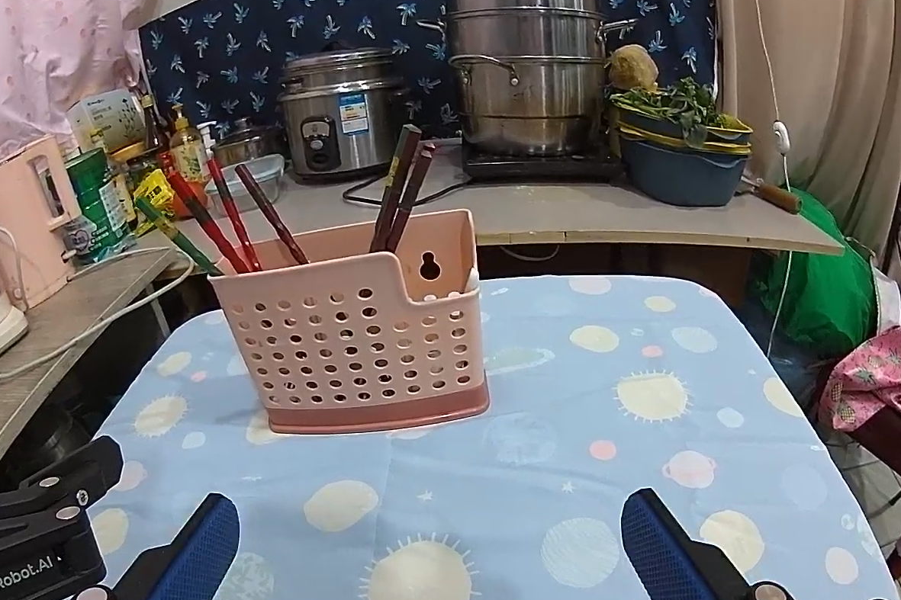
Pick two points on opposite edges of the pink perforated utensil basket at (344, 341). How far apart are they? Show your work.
Physical size ≈ 15.9 cm
Opposite edges: (337, 227), (369, 431)
Size in pixels = √((369 - 337)² + (431 - 227)²) = 206 px
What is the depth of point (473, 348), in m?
0.338
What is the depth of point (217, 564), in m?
0.097
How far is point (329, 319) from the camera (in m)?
0.312
